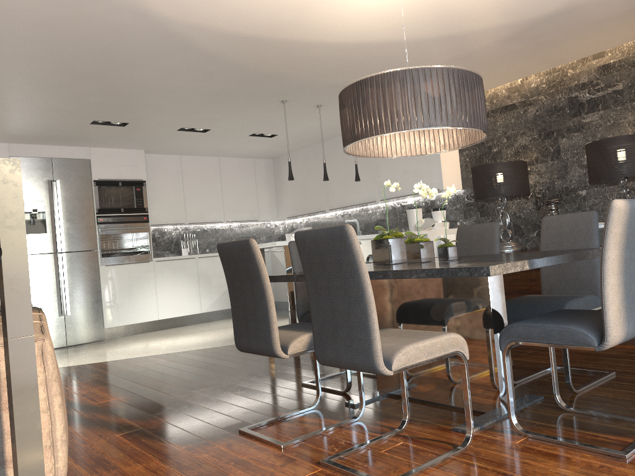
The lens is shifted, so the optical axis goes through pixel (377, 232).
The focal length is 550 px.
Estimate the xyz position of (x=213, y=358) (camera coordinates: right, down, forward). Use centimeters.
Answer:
(-149, 114, 495)

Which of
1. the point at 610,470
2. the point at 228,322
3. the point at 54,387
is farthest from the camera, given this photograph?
the point at 228,322

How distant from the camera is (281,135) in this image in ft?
24.4

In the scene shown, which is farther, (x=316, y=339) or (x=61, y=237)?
(x=61, y=237)

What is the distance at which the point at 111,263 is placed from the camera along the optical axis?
7121 mm

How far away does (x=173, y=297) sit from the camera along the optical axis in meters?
7.63

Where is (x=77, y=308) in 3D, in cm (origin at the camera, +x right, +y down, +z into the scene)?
(-375, 95, 681)

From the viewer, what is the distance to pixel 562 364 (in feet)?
11.6

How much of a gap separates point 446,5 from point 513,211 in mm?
2900

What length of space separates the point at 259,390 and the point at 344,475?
161cm

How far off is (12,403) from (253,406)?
162 cm

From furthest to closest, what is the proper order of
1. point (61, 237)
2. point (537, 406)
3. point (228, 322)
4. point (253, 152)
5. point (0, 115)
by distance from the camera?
point (253, 152) > point (228, 322) > point (61, 237) > point (0, 115) > point (537, 406)

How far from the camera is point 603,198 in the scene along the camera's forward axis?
539cm

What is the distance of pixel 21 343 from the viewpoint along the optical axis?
1.75 metres

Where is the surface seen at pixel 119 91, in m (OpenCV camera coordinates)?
(-2.35, -1.29, 4.97)

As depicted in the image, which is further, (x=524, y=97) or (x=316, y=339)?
(x=524, y=97)

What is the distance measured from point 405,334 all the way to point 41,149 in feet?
20.5

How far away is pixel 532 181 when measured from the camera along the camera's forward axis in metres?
5.96

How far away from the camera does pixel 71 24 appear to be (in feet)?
11.7

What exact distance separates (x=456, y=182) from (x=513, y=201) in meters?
0.78

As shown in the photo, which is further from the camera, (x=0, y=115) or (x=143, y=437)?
(x=0, y=115)

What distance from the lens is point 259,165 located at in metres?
9.01

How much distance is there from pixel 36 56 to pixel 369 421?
11.7 feet
